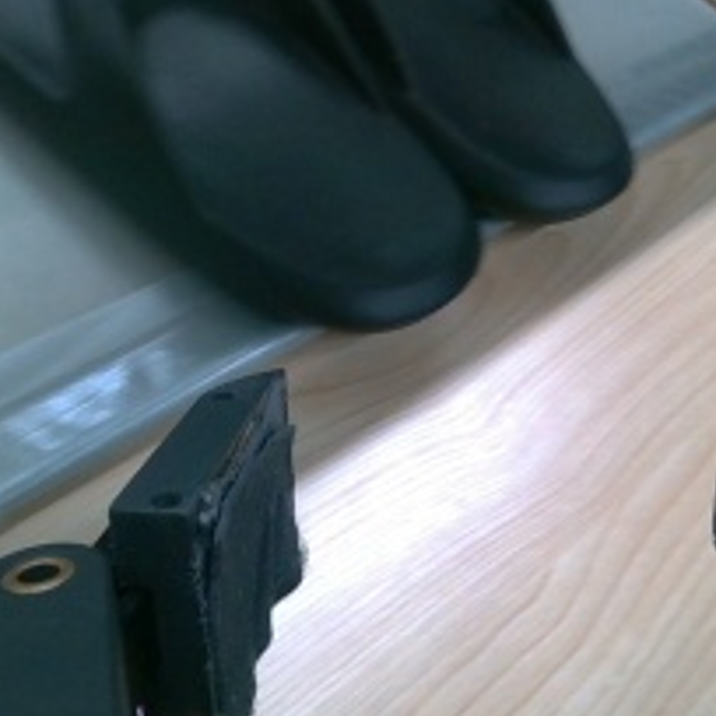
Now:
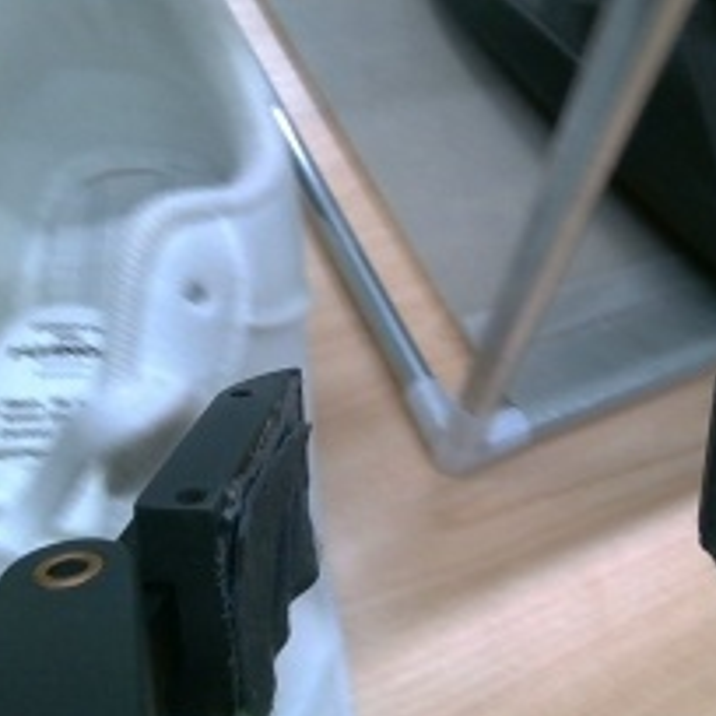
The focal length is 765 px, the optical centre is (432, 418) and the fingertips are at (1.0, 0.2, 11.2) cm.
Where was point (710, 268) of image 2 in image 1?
[218, 279]
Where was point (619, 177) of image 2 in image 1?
[111, 196]
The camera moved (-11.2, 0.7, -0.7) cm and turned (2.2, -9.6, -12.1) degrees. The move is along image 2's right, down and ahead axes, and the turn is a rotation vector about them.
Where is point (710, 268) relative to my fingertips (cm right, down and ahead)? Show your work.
In image 1: (218, 279)
Lens distortion: small
Without the rotation = (218, 279) rotated by (-2.2, 9.6, 12.1) degrees = (381, 286)
Parallax in x = 381 − 710 = -329 px
Pixels from centre = 381 − 432 = -51 px
Depth = (focal length × move right − pixels from centre × move ahead) ÷ parallax = (765 × (-11.2) − (-51) × (-0.7)) ÷ (-329) = (-8568 − 35.7) ÷ (-329) = -8603.7 ÷ (-329) = 26.2 cm
Right of the camera = (x − centre x) × depth ÷ focal length = (710 − 432) × 26.2 ÷ 765 = 9.5 cm
Down from the camera = (y − centre y) × depth ÷ focal length = (268 − 418) × 26.2 ÷ 765 = -5.1 cm
From the fingertips = (right, down, depth) − fingertips = (9.5, -5.1, 26.2) − (1.0, 0.2, 11.2) = (8.5, -5.3, 15.0) cm
Between the fingers? no
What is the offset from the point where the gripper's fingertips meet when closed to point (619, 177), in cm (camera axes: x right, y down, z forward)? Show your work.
In image 1: (111, 196)
Lens distortion: small
Without the rotation = (111, 196) rotated by (-2.2, 9.6, 12.1) degrees = (301, 192)
Parallax in x = 301 − 619 = -318 px
Pixels from centre = 301 − 432 = -131 px
Depth = (focal length × move right − pixels from centre × move ahead) ÷ parallax = (765 × (-11.2) − (-131) × (-0.7)) ÷ (-318) = (-8568 − 91.7) ÷ (-318) = -8659.7 ÷ (-318) = 27.2 cm
Right of the camera = (x − centre x) × depth ÷ focal length = (619 − 432) × 27.2 ÷ 765 = 6.6 cm
Down from the camera = (y − centre y) × depth ÷ focal length = (177 − 418) × 27.2 ÷ 765 = -8.6 cm
From the fingertips = (right, down, depth) − fingertips = (6.6, -8.6, 27.2) − (1.0, 0.2, 11.2) = (5.6, -8.8, 16.0) cm
Between the fingers? no
